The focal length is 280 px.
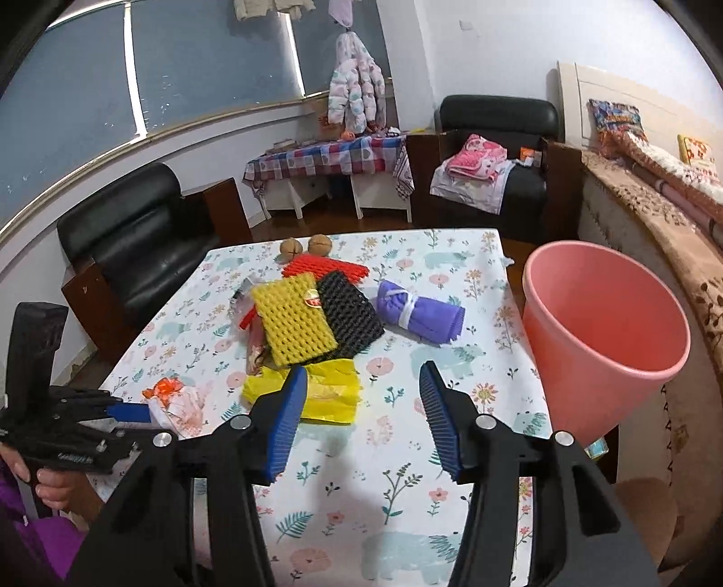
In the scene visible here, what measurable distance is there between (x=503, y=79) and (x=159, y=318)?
2221mm

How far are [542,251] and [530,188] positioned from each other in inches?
43.99

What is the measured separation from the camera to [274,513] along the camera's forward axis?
14.2cm

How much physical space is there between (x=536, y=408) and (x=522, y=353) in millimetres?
56

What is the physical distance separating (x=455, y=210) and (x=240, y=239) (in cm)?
110.9

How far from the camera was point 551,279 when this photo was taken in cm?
29.8

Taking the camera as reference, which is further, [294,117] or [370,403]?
[294,117]

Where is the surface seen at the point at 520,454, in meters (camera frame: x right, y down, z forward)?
(0.045, 0.045, 0.061)

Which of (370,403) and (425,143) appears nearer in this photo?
(370,403)

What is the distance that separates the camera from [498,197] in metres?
1.18

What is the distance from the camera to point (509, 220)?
48.86 inches

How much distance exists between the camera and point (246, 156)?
1.88 meters

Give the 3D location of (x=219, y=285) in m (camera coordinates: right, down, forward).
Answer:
(-0.231, -0.021, 0.409)

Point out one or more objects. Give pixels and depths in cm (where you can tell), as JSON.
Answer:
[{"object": "pink bucket", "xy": [606, 334]}, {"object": "yellow foam net", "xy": [296, 321]}, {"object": "yellow plastic bag", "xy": [330, 393], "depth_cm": 19.6}]

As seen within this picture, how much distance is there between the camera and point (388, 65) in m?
1.55

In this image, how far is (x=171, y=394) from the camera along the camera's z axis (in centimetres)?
19.1

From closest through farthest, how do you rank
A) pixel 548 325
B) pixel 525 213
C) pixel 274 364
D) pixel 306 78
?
pixel 548 325 → pixel 274 364 → pixel 525 213 → pixel 306 78

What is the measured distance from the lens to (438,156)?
126.3 cm
